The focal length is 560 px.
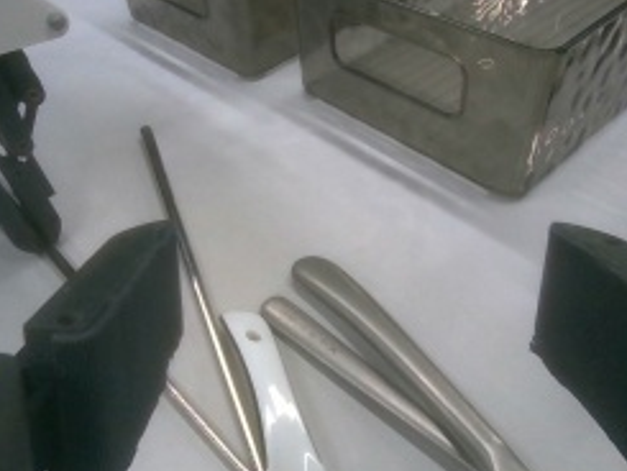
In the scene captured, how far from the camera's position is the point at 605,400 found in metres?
0.084

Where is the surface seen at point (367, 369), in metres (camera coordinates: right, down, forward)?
(0.020, 0.049, 0.204)

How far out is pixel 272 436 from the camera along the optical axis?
187 millimetres

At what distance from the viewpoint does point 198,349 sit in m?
0.217

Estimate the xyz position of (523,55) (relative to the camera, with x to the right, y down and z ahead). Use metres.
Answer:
(0.080, -0.069, 0.210)

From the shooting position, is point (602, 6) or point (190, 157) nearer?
point (190, 157)

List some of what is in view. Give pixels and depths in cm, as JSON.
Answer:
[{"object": "white spoon", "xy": [287, 431], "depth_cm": 18.9}, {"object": "spoons", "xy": [369, 334], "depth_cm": 21.2}]

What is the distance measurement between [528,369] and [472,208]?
0.084 metres

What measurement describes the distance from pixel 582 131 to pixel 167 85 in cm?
24.2

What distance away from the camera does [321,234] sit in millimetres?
254

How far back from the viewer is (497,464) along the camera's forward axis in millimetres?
175

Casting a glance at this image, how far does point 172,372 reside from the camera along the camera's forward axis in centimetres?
21.0

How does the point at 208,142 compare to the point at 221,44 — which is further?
the point at 221,44

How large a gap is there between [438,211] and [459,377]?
8.5 cm

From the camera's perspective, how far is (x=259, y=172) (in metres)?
0.286

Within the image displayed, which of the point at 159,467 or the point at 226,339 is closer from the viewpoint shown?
the point at 159,467

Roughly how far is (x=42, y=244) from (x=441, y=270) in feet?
0.589

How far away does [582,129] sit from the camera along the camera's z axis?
0.884 feet
